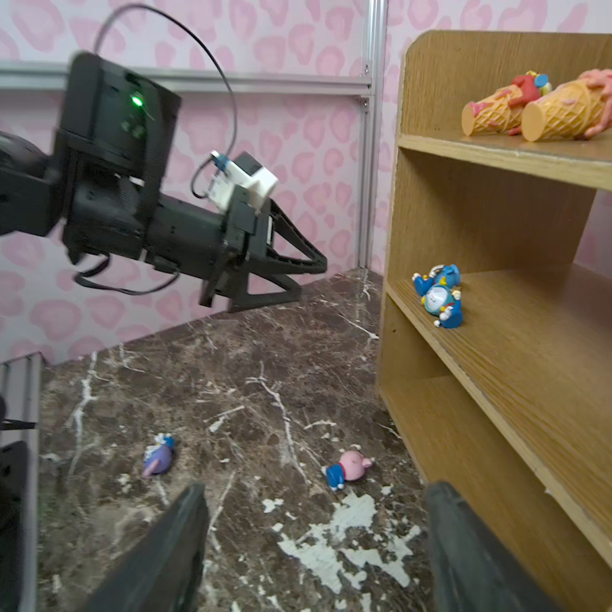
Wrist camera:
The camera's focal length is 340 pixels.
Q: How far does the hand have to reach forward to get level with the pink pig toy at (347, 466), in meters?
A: About 0.202 meters, forward only.
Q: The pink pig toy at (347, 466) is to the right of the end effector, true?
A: yes
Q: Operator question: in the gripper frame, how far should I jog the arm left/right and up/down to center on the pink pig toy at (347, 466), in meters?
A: You'd move 0.032 meters to the right and 0.225 meters down.
